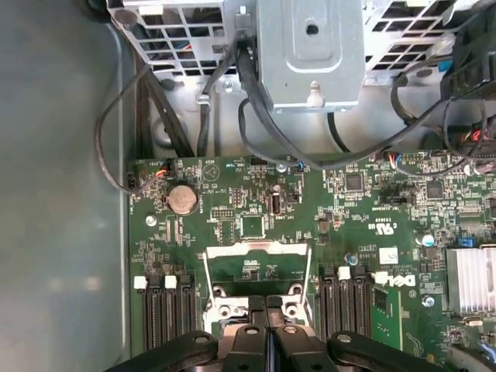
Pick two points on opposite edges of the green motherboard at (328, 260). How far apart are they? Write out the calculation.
Real size: about 24.1 cm
Edges: (129, 260), (479, 260)
Apparent size = 479 - 129 = 350 px
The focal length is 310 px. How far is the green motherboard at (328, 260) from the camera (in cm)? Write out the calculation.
Distance = focal length * real size / apparent size = 310 * 24.1 / 350 = 21.3 cm
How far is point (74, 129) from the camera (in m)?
0.159
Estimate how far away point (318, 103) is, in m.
0.141
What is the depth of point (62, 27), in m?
0.151
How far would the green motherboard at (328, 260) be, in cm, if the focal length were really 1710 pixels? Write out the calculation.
Distance = focal length * real size / apparent size = 1710 * 24.1 / 350 = 117.7 cm
